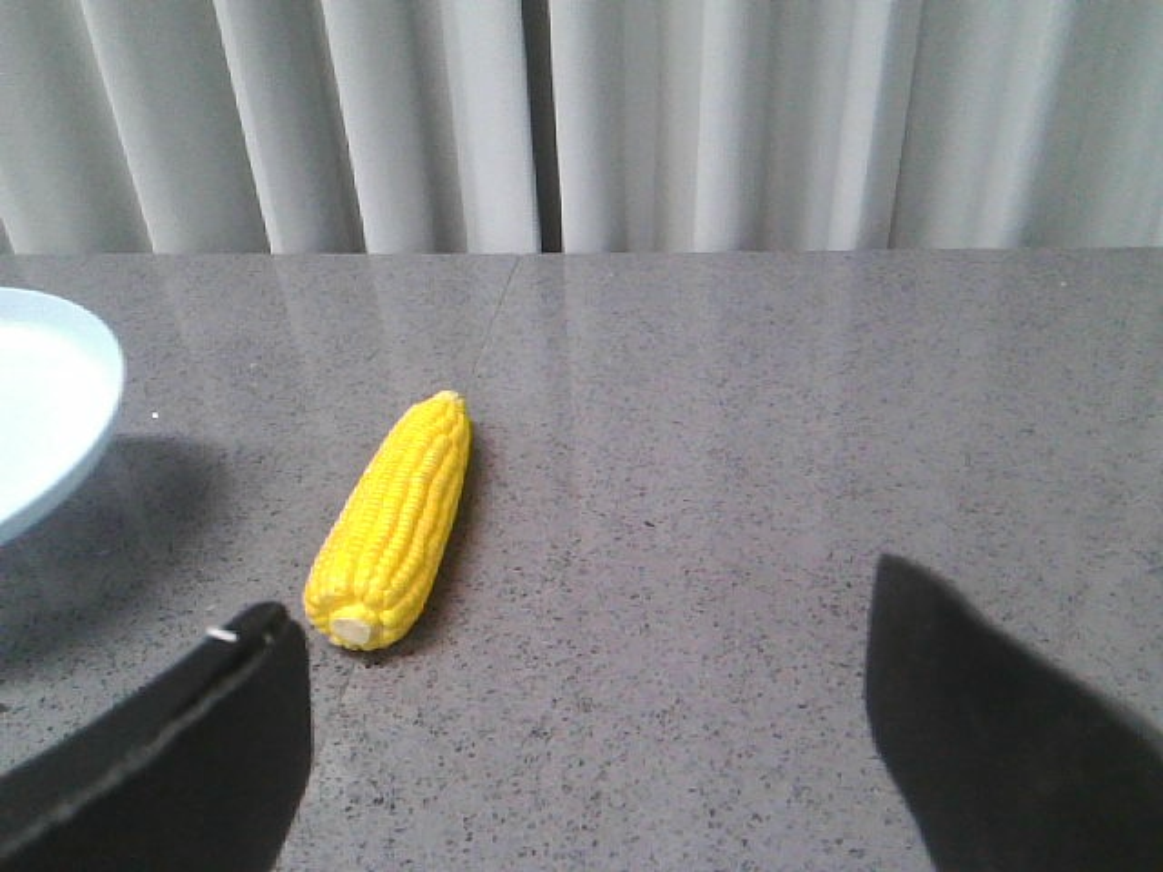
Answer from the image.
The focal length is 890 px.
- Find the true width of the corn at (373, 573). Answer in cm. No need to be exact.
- 5 centimetres
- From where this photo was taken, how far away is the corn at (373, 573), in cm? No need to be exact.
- 37 centimetres
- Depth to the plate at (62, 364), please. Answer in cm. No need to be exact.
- 44 centimetres
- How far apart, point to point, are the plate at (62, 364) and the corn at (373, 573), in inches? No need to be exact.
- 8 inches
